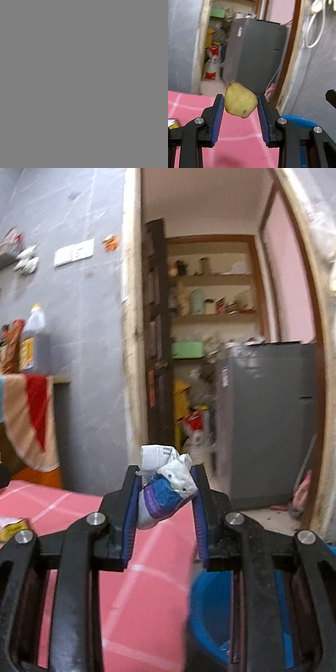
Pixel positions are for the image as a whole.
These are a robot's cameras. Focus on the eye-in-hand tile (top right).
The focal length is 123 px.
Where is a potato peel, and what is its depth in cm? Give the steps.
Location: (240, 102)
Edge pixels: (230, 114), (247, 88)
Apparent size = √((247 - 230)² + (114 - 88)²) = 31 px
Physical size ≈ 3.0 cm
Distance from the camera = focal length · physical size / apparent size = 123 · 3.0 / 31 = 11.9 cm
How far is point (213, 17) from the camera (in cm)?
165.1
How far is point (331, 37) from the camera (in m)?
0.674
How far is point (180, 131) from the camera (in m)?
0.069
